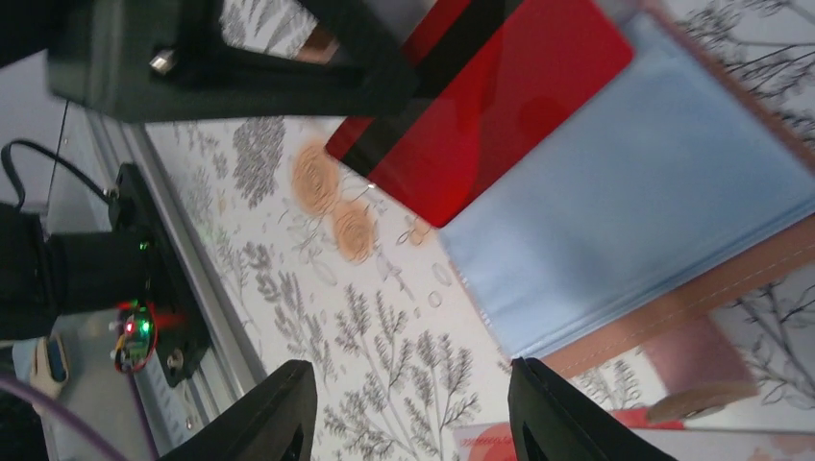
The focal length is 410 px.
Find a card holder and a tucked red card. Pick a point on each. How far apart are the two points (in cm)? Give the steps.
Card holder: pixel (652, 194), depth ~ 11.5 cm
Tucked red card: pixel (507, 84), depth ~ 12.4 cm
Offset across the image ~ 5.2 cm
Depth offset = 12.4 - 11.5 = 0.9 cm
Distance = sqrt(offset across the image**2 + depth offset**2) = sqrt(5.2**2 + 0.9**2) = 5.3 cm
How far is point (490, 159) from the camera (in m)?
0.139
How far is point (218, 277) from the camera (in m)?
0.292
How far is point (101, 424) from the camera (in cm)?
44.6
